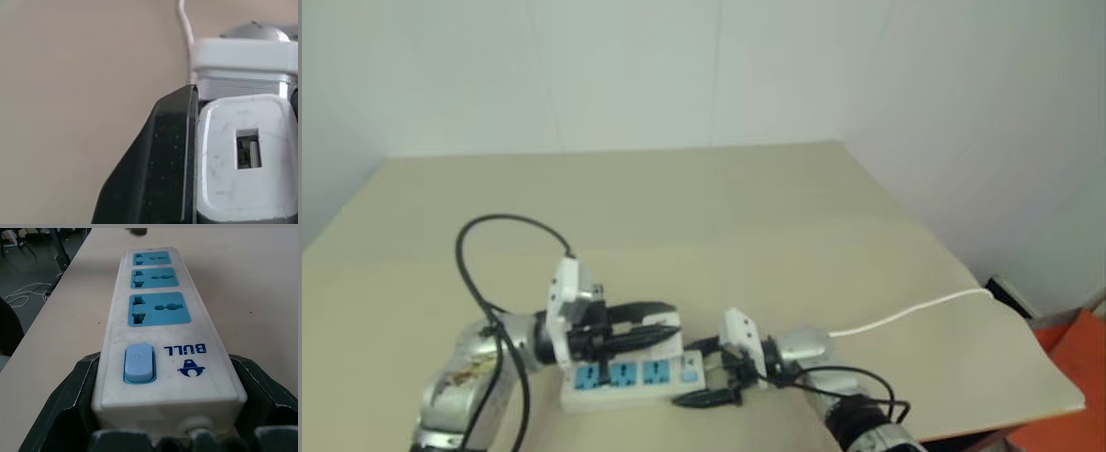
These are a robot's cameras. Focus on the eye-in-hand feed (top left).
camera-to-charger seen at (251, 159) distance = 79 mm
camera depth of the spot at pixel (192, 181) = 67 mm
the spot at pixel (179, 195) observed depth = 64 mm
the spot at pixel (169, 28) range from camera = 494 mm
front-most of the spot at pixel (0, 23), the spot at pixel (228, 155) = The spot at pixel (228, 155)
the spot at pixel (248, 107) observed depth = 87 mm
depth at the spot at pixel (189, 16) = 514 mm
